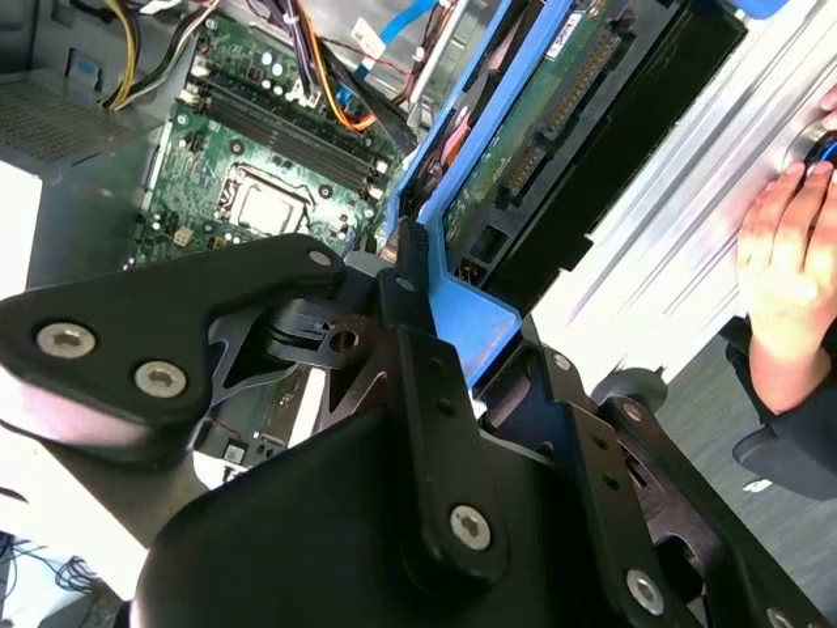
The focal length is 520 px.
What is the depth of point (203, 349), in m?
0.076
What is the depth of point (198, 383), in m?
0.071
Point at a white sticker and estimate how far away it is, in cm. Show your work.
Pixel: (364, 33)
Edges: (356, 24), (380, 55)
Span in the image = sqrt((380 - 356)**2 + (55 - 24)**2) = 39 px
True span ~ 2.6 cm
Depth = focal length * true span / span in the image = 520 * 2.6 / 39 = 34.7 cm
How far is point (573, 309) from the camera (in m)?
0.493
